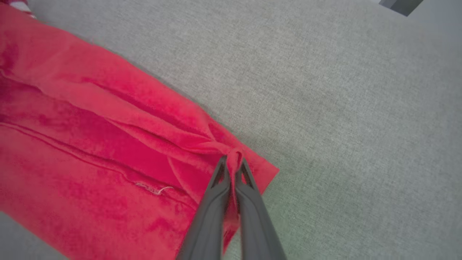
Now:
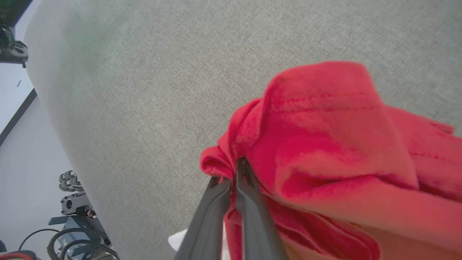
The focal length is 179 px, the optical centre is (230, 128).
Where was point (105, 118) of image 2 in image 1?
out of view
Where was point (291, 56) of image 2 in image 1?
[75, 29]
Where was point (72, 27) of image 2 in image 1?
out of view
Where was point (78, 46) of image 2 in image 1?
out of view
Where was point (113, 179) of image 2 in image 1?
out of view
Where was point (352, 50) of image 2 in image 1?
[118, 17]
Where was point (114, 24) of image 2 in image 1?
out of view
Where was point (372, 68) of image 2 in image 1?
[132, 26]
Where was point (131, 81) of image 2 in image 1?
out of view
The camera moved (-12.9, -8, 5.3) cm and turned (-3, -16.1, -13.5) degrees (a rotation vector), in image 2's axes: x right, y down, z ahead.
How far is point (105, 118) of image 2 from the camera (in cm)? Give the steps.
Same point in image 1: out of view, so can't triangulate
Estimated depth ~ 20.8 cm
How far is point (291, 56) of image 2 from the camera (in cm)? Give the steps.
Same point in image 1: (75, 29)
Lens distortion: too large to triangulate
Estimated depth ~ 15.1 cm
